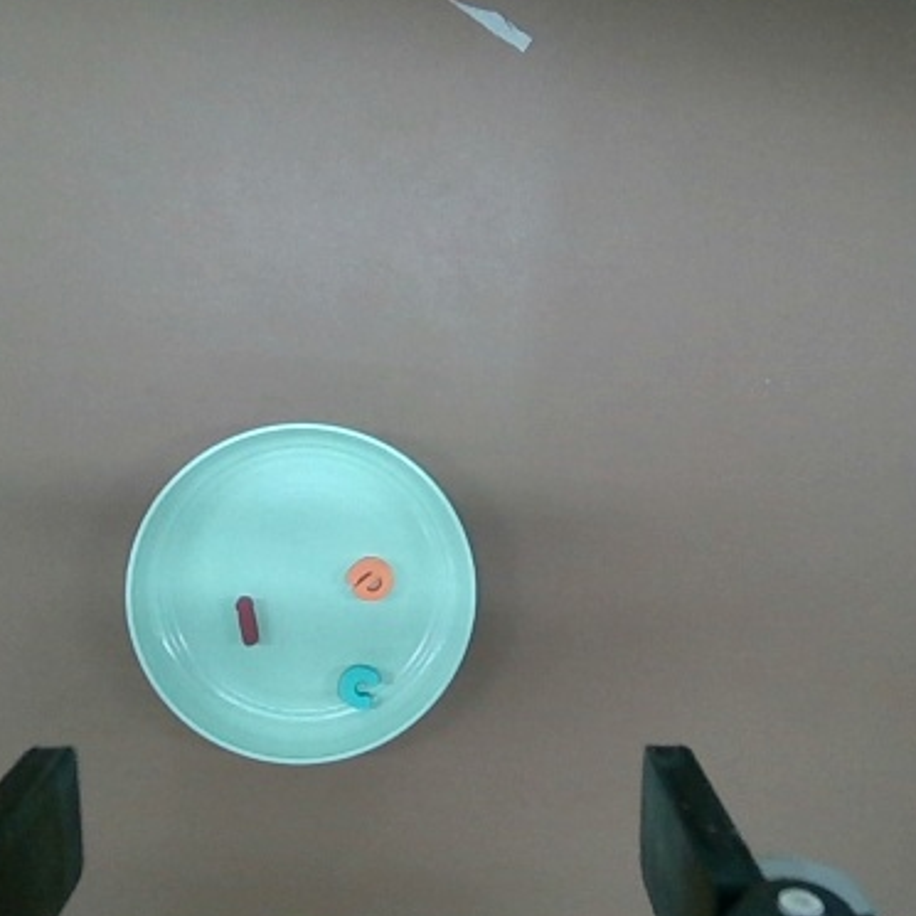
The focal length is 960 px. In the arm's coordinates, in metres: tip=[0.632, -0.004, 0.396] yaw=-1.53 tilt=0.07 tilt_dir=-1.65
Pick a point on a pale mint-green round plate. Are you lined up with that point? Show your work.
Pale mint-green round plate: at (264, 520)
Spot straight below the gripper: (358, 451)
Gap right in the image: about -0.056 m
Gap up in the image: about -0.041 m
Image right, in the arm's axes = (cos(yaw), sin(yaw)) = (cos(-1.53), sin(-1.53)) = (0.041, -0.999)
Image up, in the arm's axes = (-sin(yaw), cos(yaw)) = (0.999, 0.041)
Move = gap right * image right + gap up * image up = -0.056 * (0.041, -0.999) + (-0.041) * (0.999, 0.041) = (-0.043, 0.054) m
New position = tip + move = (0.632, -0.004) + (-0.043, 0.054) = (0.589, 0.050) m
Distance to move = sqrt((-0.043)^2 + 0.054^2) = 0.069 m
Lined up (within 0.02 m)? 0.069 >= 0.02, so no
